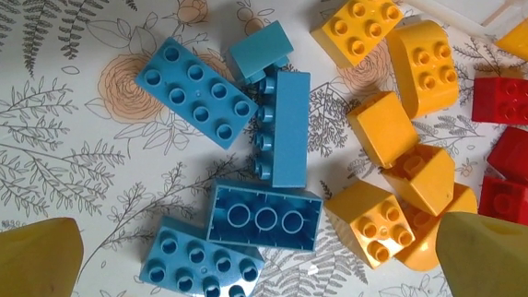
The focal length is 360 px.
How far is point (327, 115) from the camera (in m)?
0.23
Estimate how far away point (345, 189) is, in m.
0.24
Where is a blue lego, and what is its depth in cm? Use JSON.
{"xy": [264, 49], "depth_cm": 19.3}
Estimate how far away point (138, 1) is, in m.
0.21
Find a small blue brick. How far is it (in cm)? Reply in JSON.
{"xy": [186, 265], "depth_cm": 19.6}
